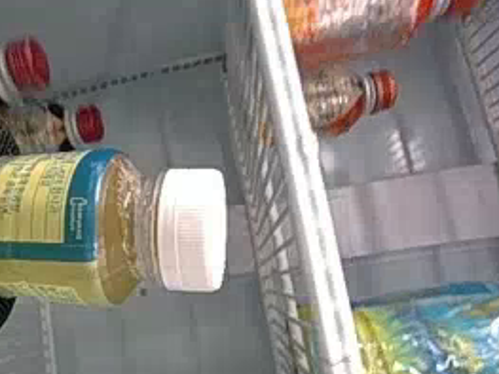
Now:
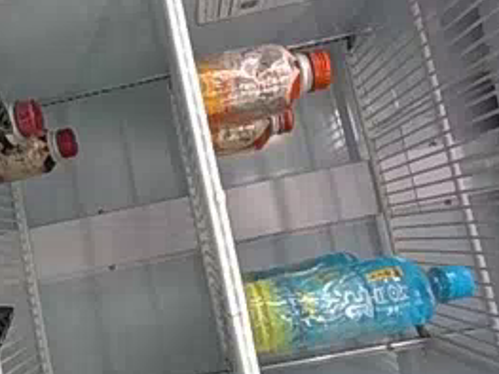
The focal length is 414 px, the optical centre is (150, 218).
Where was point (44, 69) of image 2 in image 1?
[68, 38]
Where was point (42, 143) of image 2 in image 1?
[57, 120]
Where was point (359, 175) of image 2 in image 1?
[481, 182]
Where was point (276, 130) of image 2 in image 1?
[369, 106]
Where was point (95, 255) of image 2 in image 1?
hidden
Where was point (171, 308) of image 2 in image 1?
[217, 349]
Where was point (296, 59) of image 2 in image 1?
out of view
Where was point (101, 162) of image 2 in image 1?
[136, 162]
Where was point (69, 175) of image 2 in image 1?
hidden
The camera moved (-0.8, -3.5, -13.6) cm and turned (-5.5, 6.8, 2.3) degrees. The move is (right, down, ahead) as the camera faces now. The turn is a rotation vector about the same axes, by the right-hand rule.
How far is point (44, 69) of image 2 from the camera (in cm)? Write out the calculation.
In image 1: (68, 38)
Lens distortion: small
With the camera's turn undone = (68, 38) rotated by (5.5, -6.8, -2.3) degrees = (1, -14)
Parallax in y = -14 - 69 = -83 px
Pixels from centre = -14 - 218 = -232 px
Depth = (focal length * move down - pixels from centre * move ahead) / parallax = (414 * (-3.5) - (-232) * (-13.6)) / (-83) = (-1449 - 3155.2) / (-83) = -4604.2 / (-83) = 55.5 cm
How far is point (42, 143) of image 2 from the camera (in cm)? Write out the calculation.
In image 1: (57, 120)
Lens distortion: small
With the camera's turn undone = (57, 120) rotated by (5.5, -6.8, -2.3) degrees = (-5, 78)
Parallax in y = 78 - 143 = -65 px
Pixels from centre = 78 - 218 = -140 px
Depth = (focal length * move down - pixels from centre * move ahead) / parallax = (414 * (-3.5) - (-140) * (-13.6)) / (-65) = (-1449 - 1904) / (-65) = -3353 / (-65) = 51.6 cm
